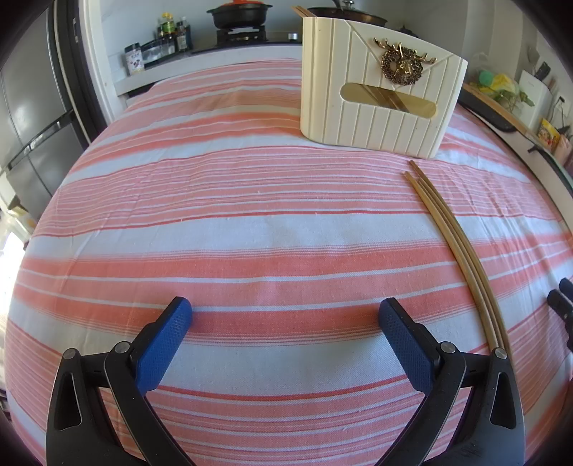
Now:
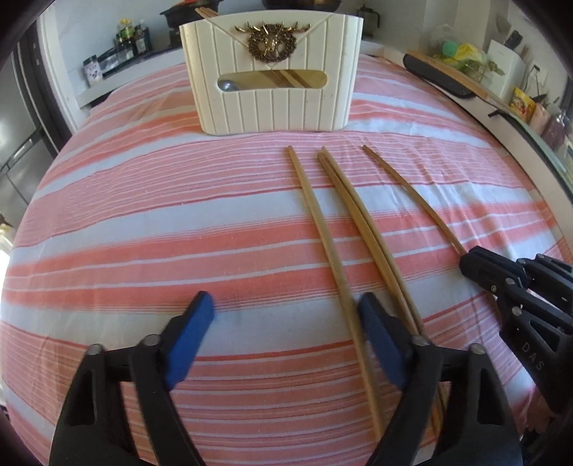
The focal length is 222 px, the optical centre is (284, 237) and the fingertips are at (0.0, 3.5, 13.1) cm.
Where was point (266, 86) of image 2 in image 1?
[382, 105]
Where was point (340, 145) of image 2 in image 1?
[438, 174]
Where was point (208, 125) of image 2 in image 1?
[315, 131]
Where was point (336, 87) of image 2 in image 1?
[441, 120]
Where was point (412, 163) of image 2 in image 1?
[487, 196]
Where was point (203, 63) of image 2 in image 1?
[332, 67]
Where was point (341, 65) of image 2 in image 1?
[449, 101]
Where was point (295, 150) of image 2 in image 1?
[410, 174]
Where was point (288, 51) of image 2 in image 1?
[415, 78]
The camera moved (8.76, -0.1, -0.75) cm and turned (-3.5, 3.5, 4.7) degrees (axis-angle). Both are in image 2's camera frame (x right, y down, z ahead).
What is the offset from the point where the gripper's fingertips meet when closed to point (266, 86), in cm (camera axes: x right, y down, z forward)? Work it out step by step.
Same point in image 1: (382, 105)
Lens distortion: too large to triangulate
Depth ≈ 16.3 cm
Right of the camera ≈ -1.6 cm
Down from the camera ≈ -13.3 cm
Offset = (right, down, depth) − fingertips = (-1.6, -13.3, 16.3) − (0.0, 3.5, 13.1) = (-1.6, -16.8, 3.2) cm
Between the fingers? no
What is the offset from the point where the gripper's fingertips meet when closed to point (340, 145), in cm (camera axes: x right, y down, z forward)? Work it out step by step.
Same point in image 1: (438, 174)
Lens distortion: too large to triangulate
Depth ≈ 19.1 cm
Right of the camera ≈ 5.2 cm
Down from the camera ≈ -8.6 cm
Offset = (right, down, depth) − fingertips = (5.2, -8.6, 19.1) − (0.0, 3.5, 13.1) = (5.2, -12.1, 6.0) cm
Between the fingers? no
